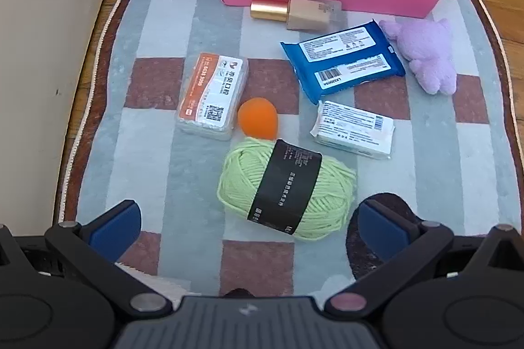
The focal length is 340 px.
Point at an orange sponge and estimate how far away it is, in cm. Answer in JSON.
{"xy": [257, 117], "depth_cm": 33.4}
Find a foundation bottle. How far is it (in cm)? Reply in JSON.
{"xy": [298, 11], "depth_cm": 37.8}
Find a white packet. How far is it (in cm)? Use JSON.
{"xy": [355, 127], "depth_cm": 33.6}
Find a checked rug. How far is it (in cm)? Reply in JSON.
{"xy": [170, 180], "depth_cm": 34.7}
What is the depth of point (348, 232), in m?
0.320
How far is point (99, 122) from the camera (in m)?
0.374
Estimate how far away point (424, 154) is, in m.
0.343
